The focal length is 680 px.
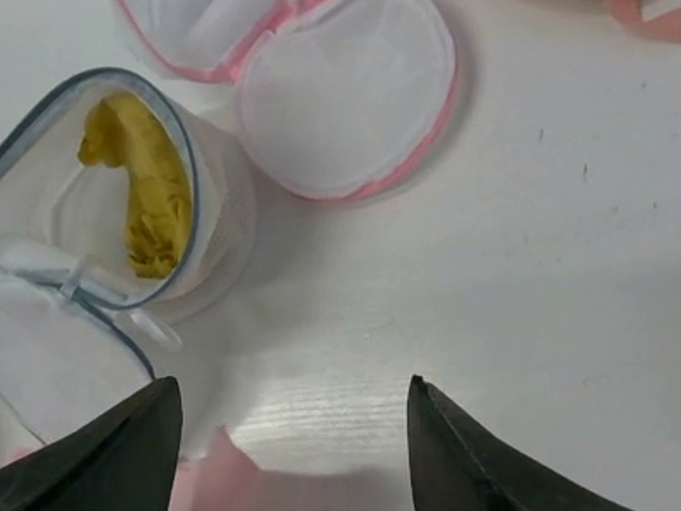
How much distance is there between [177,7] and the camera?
1.605 ft

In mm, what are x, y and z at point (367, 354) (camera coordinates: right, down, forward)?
(16, 62, 417)

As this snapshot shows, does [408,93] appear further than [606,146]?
Yes

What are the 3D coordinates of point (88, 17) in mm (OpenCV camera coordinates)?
(-231, -217, 622)

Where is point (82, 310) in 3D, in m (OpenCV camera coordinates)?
(-0.151, 0.032, 0.386)

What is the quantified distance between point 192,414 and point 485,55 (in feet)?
1.009

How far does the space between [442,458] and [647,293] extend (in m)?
0.302

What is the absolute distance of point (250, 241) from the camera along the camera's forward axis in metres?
0.467

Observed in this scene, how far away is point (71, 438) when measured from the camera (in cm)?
10.1

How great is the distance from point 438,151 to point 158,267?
208 millimetres

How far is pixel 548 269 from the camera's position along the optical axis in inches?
15.37

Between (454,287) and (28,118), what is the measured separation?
27.0cm

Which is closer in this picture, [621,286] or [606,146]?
[621,286]

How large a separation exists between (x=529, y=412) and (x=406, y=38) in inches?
9.98

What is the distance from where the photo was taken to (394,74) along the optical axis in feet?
1.496

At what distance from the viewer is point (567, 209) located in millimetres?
397

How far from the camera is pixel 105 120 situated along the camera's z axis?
41.3 centimetres

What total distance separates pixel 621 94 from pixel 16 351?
417 millimetres

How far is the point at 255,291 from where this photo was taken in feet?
1.517

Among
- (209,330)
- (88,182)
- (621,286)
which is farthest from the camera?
(88,182)

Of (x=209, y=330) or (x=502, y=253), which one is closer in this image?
(x=502, y=253)

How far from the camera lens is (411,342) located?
0.408 meters

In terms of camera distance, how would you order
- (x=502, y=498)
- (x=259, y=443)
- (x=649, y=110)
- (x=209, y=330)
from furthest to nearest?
(x=209, y=330) > (x=259, y=443) > (x=649, y=110) > (x=502, y=498)
